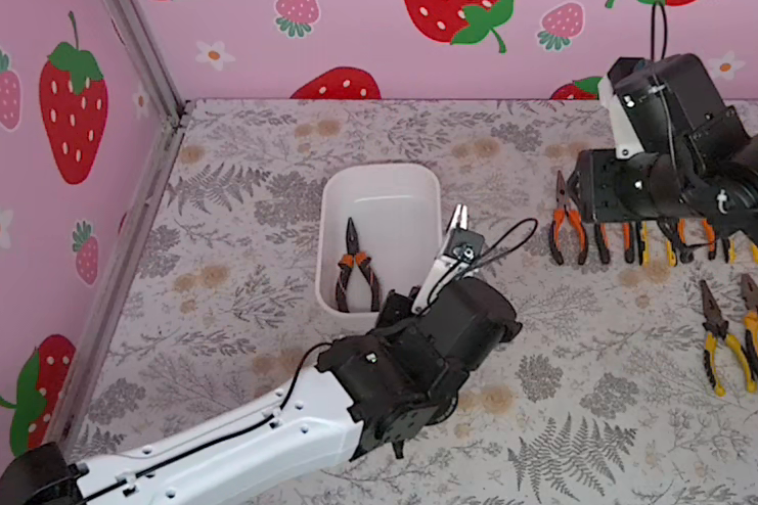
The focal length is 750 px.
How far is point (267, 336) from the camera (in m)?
0.974
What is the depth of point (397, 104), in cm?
123.7
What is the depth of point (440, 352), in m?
0.601
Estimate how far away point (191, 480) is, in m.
0.466
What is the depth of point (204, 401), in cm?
91.6
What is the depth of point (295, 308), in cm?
100.1
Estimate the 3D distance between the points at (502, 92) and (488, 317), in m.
0.665
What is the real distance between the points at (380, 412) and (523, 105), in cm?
75.8
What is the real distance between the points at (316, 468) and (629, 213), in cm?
32.9
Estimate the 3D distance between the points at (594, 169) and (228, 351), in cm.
57.4
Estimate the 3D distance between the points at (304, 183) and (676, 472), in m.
0.654
